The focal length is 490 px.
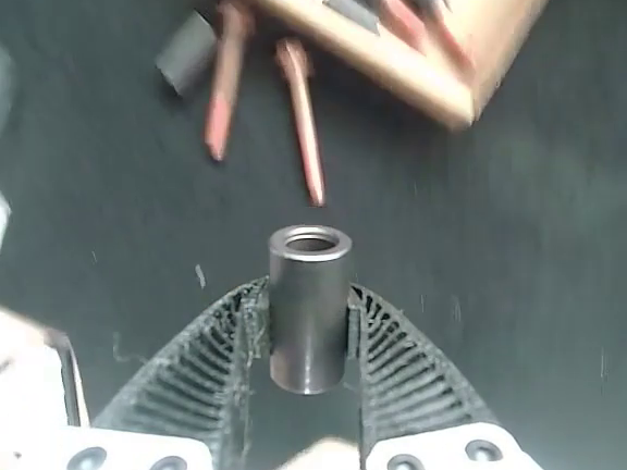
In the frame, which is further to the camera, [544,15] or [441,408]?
[544,15]

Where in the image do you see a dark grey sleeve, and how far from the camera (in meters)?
[308, 324], 0.117 meters

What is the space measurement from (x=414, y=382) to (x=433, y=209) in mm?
197

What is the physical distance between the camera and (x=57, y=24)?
0.275 metres

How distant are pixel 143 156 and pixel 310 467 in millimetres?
205

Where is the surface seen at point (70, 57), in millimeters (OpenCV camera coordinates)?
(-137, -100, 278)

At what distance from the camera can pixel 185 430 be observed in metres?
0.084

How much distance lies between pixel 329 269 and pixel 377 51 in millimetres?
157

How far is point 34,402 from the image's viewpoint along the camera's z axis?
282 millimetres

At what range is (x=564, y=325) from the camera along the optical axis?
0.925ft

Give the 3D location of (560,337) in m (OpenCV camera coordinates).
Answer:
(0.140, 0.058, 0.283)

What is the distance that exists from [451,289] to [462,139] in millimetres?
85

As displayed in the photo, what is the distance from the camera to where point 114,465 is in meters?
0.073

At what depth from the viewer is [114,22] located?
0.275 m

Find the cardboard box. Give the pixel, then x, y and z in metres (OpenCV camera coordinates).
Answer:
[431, 73], at (0.057, -0.078, 0.237)

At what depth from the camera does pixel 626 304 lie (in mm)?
279

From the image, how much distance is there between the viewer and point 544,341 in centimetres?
28.3

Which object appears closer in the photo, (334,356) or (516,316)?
(334,356)
